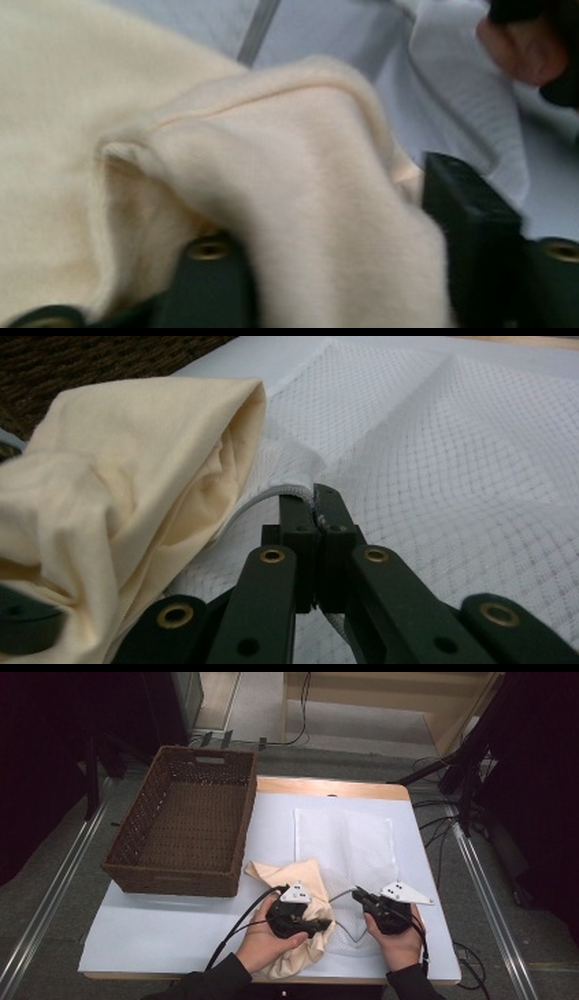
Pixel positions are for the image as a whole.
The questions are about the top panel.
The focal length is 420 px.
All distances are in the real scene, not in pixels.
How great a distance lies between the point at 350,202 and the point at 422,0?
21.4 cm

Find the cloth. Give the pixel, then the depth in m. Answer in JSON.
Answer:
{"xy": [296, 187], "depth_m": 0.083}

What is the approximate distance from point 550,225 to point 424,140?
70mm

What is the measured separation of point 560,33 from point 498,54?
28 mm

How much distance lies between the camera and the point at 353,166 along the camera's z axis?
8.6 centimetres

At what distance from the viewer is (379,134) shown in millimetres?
98

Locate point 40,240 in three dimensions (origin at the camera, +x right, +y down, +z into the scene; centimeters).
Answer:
(-5.8, 1.8, 10.1)

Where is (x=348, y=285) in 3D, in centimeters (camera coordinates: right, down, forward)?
(1.1, 2.3, 7.6)

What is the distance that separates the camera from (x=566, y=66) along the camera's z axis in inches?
6.72

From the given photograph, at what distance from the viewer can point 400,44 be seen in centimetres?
22.8

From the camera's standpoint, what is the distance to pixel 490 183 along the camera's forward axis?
0.281ft

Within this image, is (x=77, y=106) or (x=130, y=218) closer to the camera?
(x=130, y=218)

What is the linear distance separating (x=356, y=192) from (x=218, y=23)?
14.4 centimetres

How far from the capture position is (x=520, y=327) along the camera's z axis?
71mm

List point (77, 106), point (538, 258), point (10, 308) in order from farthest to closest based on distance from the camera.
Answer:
point (77, 106)
point (10, 308)
point (538, 258)

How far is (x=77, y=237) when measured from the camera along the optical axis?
0.334 ft

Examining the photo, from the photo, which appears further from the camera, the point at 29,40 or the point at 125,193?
the point at 29,40

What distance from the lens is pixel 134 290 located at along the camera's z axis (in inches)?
3.72
